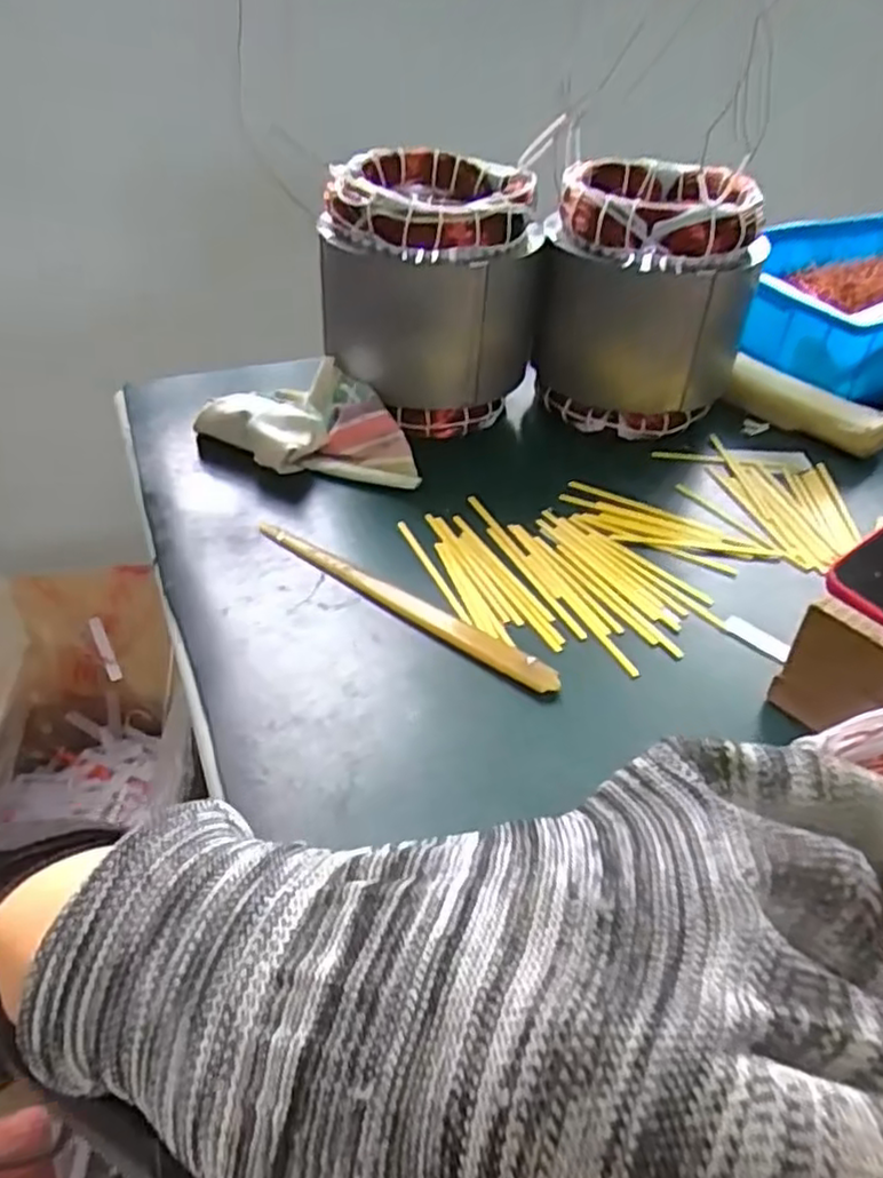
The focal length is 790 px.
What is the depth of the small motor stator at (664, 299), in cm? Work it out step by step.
Opposite edges: (648, 158), (648, 439)
Real size ~ 21.1 cm
Apparent size = 439 - 158 = 281 px
Distance = focal length * real size / apparent size = 790 * 21.1 / 281 = 59.3 cm
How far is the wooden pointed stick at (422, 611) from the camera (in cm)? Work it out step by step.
Opposite edges: (260, 527), (560, 689)
Real size ~ 19.5 cm
Apparent size = sqrt((560 - 260)**2 + (689 - 527)**2) = 341 px
Distance = focal length * real size / apparent size = 790 * 19.5 / 341 = 45.2 cm
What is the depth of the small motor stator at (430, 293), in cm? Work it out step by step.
Opposite edges: (426, 147), (428, 438)
Real size ~ 21.3 cm
Apparent size = sqrt((428 - 426)**2 + (438 - 147)**2) = 291 px
Distance = focal length * real size / apparent size = 790 * 21.3 / 291 = 57.8 cm
